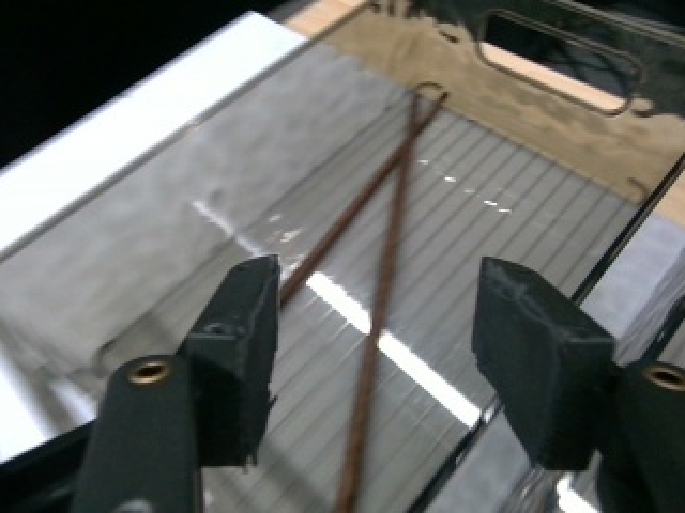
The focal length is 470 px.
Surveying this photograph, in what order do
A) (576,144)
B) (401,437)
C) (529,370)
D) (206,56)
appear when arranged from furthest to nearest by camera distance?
1. (206,56)
2. (576,144)
3. (401,437)
4. (529,370)

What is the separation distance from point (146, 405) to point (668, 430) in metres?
0.06

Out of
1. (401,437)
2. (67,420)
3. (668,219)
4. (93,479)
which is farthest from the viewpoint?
(668,219)

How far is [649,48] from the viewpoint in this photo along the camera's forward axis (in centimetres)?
20.1

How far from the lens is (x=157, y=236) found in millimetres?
206

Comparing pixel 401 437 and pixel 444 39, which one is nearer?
pixel 401 437

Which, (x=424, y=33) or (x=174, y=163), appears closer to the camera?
(x=174, y=163)

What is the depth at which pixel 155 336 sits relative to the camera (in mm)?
219

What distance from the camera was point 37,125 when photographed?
0.34 metres

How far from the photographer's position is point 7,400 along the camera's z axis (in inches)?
8.23

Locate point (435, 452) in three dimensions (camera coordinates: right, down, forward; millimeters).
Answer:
(36, 76, 181)

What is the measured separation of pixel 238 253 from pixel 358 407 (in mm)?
100

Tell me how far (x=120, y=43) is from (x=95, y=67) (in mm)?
28

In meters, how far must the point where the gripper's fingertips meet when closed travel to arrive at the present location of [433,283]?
0.12

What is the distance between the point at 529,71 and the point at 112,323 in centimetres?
24.7

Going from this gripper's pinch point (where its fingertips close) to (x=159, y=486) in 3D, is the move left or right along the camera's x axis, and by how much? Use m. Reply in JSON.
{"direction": "left", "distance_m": 0.025}

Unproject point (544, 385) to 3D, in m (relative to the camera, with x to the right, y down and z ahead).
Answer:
(0.032, 0.021, 0.075)

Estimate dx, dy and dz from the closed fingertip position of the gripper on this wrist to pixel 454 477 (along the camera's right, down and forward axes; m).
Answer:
(0.036, 0.077, 0.062)

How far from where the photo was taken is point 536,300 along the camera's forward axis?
8.2 centimetres

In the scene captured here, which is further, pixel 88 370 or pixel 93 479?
pixel 88 370

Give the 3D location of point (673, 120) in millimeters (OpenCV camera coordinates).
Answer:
(148, -61, 211)

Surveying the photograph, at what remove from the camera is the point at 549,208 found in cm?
24.0

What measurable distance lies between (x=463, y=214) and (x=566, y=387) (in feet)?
0.58

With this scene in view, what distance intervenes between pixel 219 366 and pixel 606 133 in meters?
0.24

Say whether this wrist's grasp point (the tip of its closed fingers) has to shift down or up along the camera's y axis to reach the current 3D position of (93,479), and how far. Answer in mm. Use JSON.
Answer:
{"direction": "down", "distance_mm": 17}

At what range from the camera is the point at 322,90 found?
0.24m

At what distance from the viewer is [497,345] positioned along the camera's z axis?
93 millimetres
